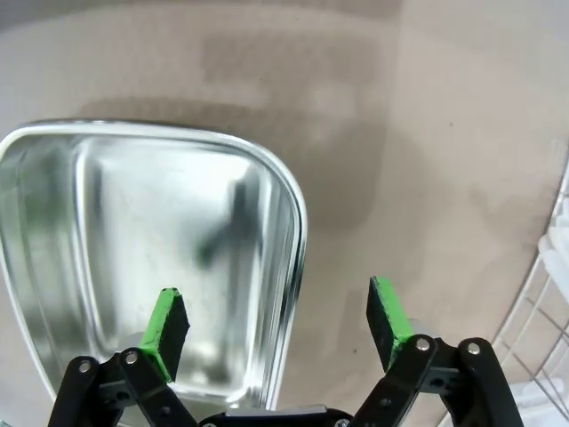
* **real distance the point at (51, 202) to the point at (386, 293):** 176 millimeters
* **real distance the point at (339, 124) to the point at (465, 368):** 113 millimeters
* **real distance the point at (387, 197) to the point at (325, 52):** 76 millimeters
* **the point at (386, 293) vs the point at (465, 368) closest:** The point at (465, 368)
* **depth at the point at (51, 202):** 147 millimeters
